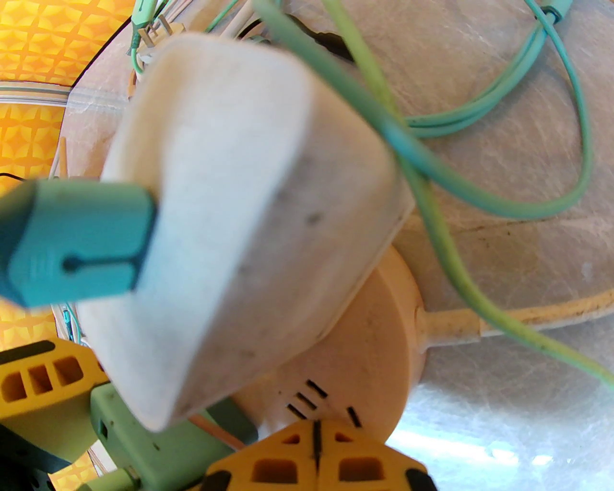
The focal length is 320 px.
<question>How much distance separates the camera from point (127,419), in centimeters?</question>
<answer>7.0 cm.</answer>
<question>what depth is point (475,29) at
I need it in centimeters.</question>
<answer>8.0 cm.</answer>
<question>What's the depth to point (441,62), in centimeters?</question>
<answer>8.9 cm.</answer>
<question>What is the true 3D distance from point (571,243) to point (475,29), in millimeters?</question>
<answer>82 mm.</answer>
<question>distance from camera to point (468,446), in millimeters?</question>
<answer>93 mm.</answer>
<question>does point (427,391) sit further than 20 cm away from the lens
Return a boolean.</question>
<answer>False</answer>
